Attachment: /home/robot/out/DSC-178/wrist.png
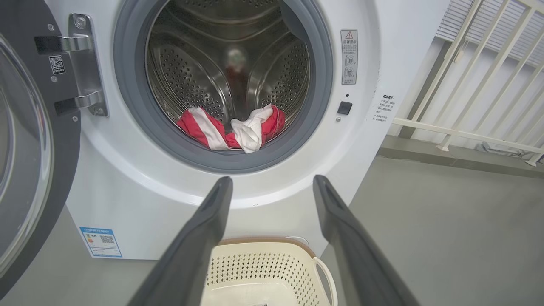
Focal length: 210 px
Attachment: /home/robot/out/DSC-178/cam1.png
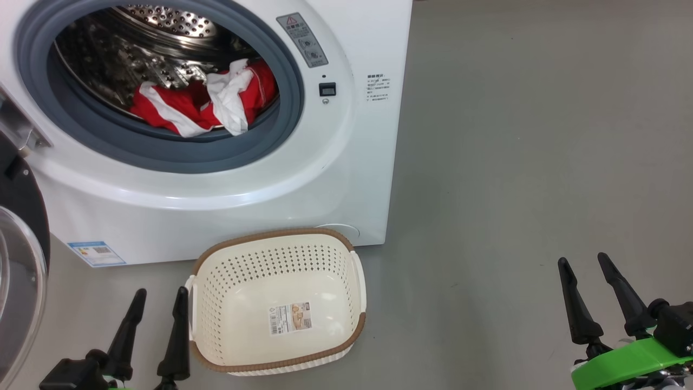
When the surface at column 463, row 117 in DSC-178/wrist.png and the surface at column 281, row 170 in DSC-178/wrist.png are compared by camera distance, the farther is the surface at column 463, row 117 in DSC-178/wrist.png.
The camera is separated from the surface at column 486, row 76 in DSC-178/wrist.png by 118.2 centimetres.
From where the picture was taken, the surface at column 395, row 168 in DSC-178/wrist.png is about 121.9 centimetres away.
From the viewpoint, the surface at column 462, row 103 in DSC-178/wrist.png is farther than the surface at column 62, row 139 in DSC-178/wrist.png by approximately 104.9 centimetres.
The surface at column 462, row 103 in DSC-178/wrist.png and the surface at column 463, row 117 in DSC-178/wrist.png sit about 9.9 centimetres from each other.
